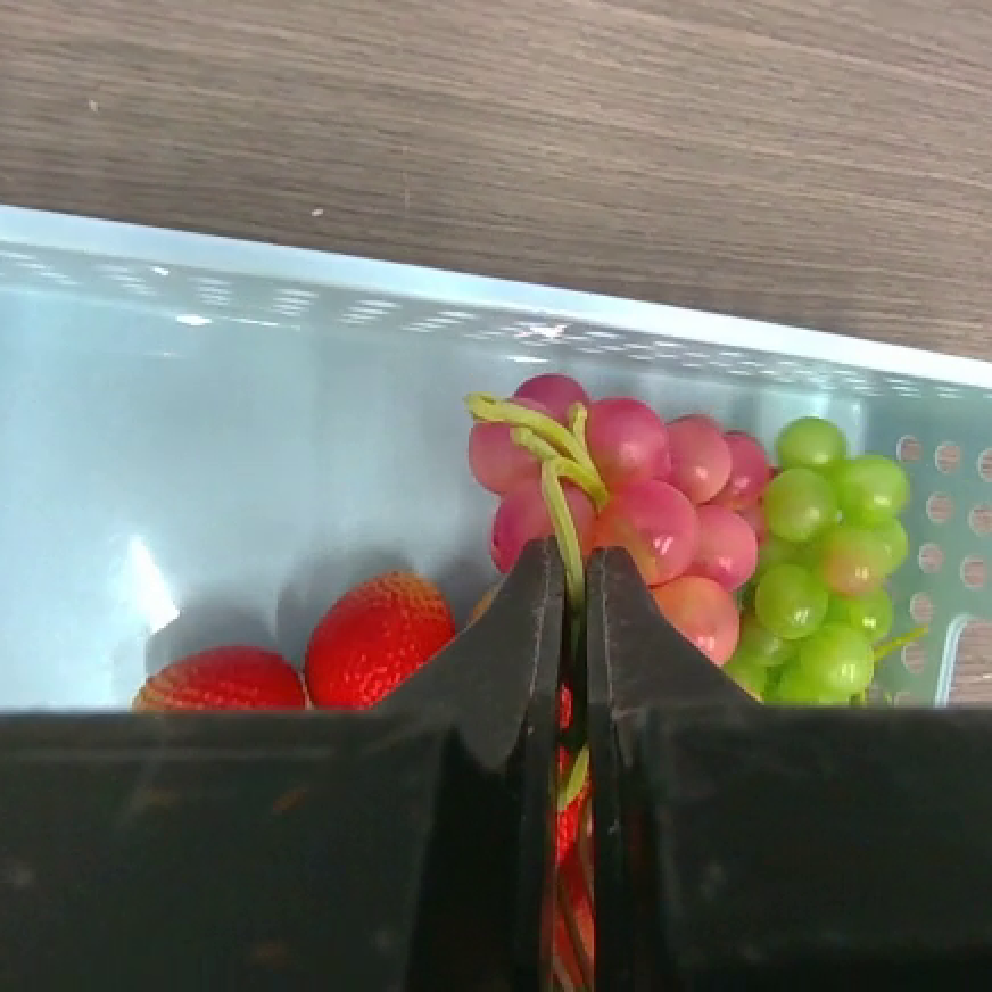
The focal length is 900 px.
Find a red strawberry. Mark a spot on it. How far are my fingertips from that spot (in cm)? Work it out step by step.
Where the fingertips would meet: pixel (575, 563), depth ≈ 14.9 cm
Red strawberry: pixel (390, 622), depth ≈ 20.8 cm
Ahead = object depth − fingertip depth = 20.8 − 14.9 = 5.9 cm
Right of the fingertips ≈ -4.4 cm
Down from the fingertips ≈ 2.1 cm
Straight-line distance = √(ahead² + right² + down²) = √(5.9² + (-4.4)² + 2.1²) = 7.7 cm
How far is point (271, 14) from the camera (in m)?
0.213
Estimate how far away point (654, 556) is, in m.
0.168
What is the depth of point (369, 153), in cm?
22.4
